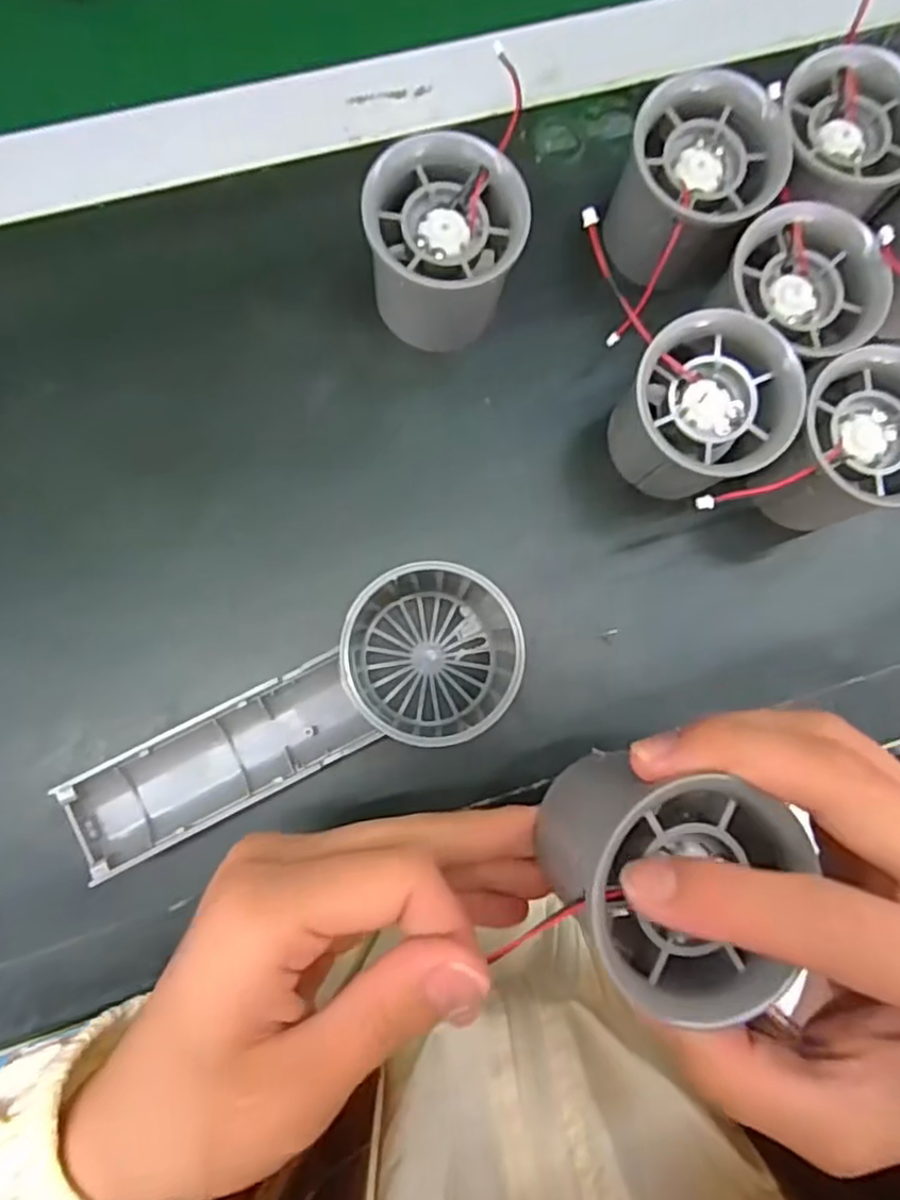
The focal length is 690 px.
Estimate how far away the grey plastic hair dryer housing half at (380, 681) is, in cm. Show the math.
Edges: (53, 798), (519, 618)
True span ≈ 17.3 cm
Span in pixels = √((519 - 53)² + (798 - 618)²) = 500 px
Distance = focal length × true span / span in pixels = 690 × 17.3 / 500 = 23.9 cm
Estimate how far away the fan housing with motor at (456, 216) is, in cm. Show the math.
Edges: (497, 43), (425, 351)
True span ≈ 11.8 cm
Span in pixels = √((497 - 425)² + (351 - 43)²) = 316 px
Distance = focal length × true span / span in pixels = 690 × 11.8 / 316 = 25.8 cm
